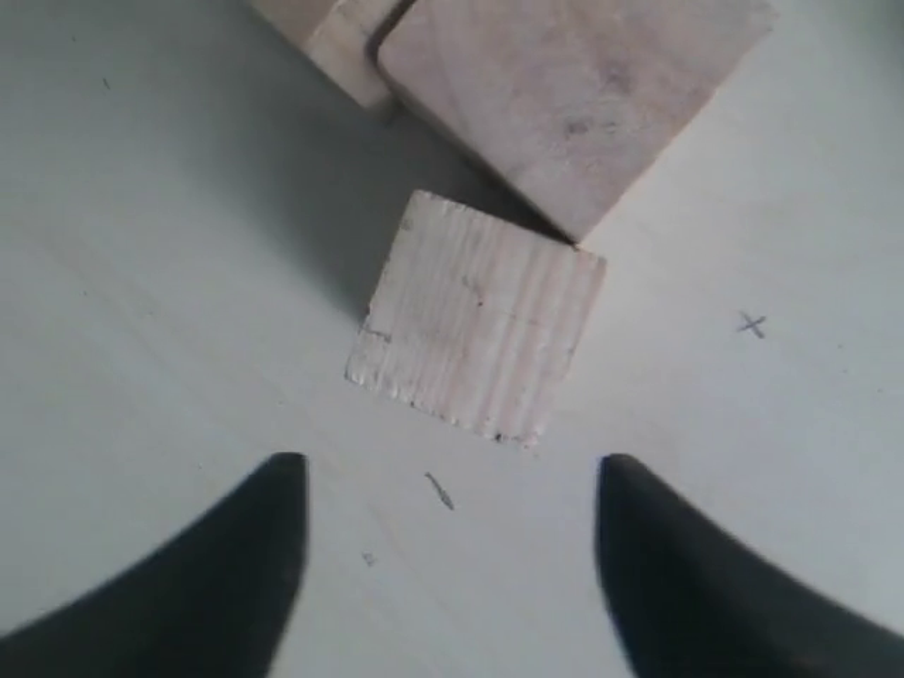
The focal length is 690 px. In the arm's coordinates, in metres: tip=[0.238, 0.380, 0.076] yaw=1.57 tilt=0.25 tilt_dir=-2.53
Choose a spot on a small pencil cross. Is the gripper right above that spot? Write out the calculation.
Small pencil cross: at (752, 325)
Going straight down, the gripper lands at: (481, 429)
Gap right in the picture ≈ 0.073 m
Gap up in the picture ≈ 0.020 m
Picture right, in the arm's axes = (cos(yaw), sin(yaw)) = (cos(1.57), sin(1.57)) = (0.001, 1.000)
Picture up, in the arm's axes = (-sin(yaw), cos(yaw)) = (-1.000, 0.001)
Move = gap right × picture right + gap up × picture up = 0.073 × (0.001, 1.000) + 0.020 × (-1.000, 0.001) = (-0.020, 0.073) m
Target = tip + move = (0.238, 0.380) + (-0.020, 0.073) = (0.218, 0.453) m
Length of the move = √((-0.020)² + 0.073²) = 0.076 m
Lined up (within 0.02 m)? 0.076 ≥ 0.02, so no
